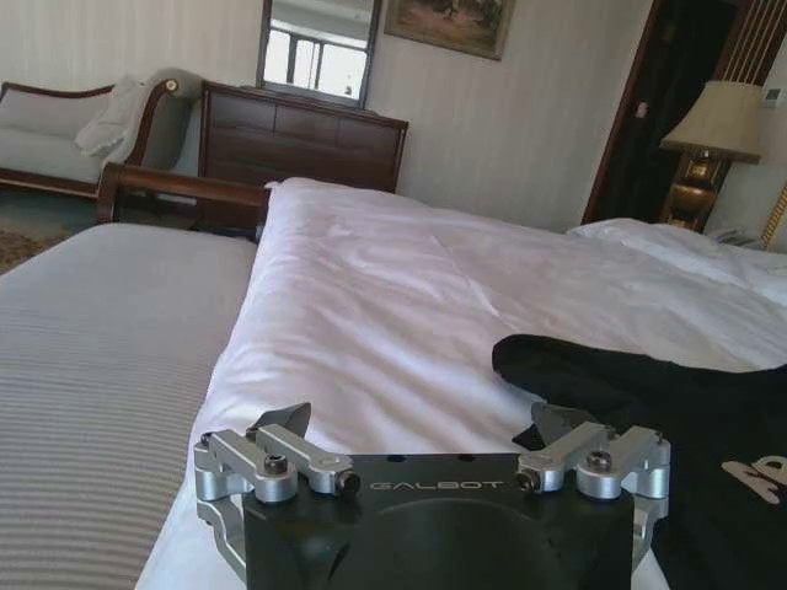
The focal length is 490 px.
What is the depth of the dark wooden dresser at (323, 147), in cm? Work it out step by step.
True size ≈ 112.7 cm
Edges: (202, 128), (400, 160)
Size in the image = √((400 - 202)² + (160 - 128)²) = 201 px
Depth = focal length × true size / size in the image = 490 × 112.7 / 201 = 274.7 cm
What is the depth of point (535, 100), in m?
3.365
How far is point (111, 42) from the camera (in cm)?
285.6
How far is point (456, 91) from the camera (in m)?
3.263
